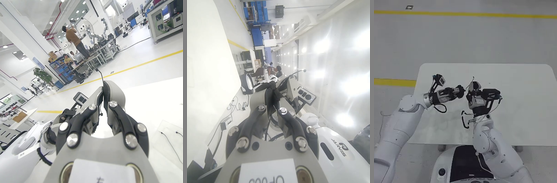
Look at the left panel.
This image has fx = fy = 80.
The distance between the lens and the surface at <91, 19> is 4.84 meters.
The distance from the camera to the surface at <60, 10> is 4.92 meters.
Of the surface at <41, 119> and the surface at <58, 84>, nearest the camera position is the surface at <41, 119>.
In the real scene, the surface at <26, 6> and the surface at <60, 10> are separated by 1.83 meters, point to point.
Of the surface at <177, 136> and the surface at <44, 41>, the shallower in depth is the surface at <177, 136>.
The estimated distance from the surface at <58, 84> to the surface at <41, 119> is 2.48 meters.
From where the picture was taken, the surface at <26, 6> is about 4.00 meters away.
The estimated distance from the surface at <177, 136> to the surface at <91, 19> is 6.80 meters.
